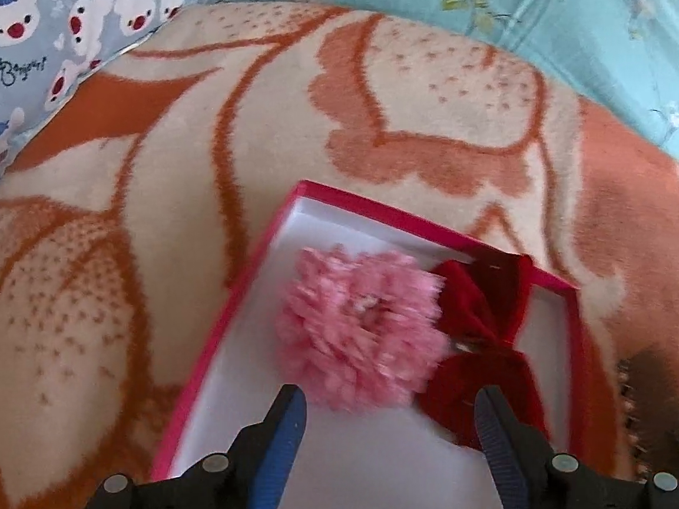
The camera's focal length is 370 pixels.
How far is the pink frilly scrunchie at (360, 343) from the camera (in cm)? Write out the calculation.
Actual size ≈ 7.7 cm
Edges: (356, 254), (367, 411)
Apparent size = √((367 − 356)² + (411 − 254)²) = 157 px
Distance = focal length × actual size ÷ apparent size = 370 × 7.7 ÷ 157 = 18.1 cm
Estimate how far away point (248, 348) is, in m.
0.180
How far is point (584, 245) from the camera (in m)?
0.310
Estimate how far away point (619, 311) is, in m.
0.283
